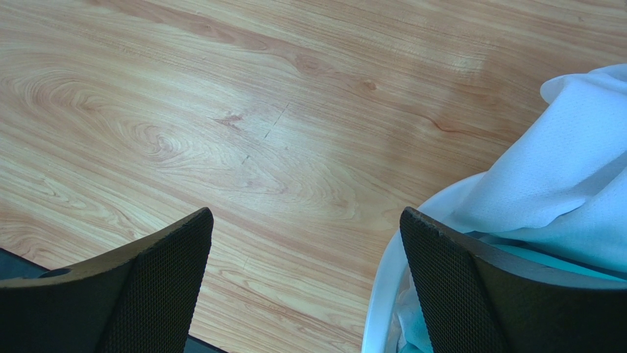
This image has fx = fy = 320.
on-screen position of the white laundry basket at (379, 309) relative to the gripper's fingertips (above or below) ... Below.
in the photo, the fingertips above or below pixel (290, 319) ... Above.
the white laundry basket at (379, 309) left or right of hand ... Right.
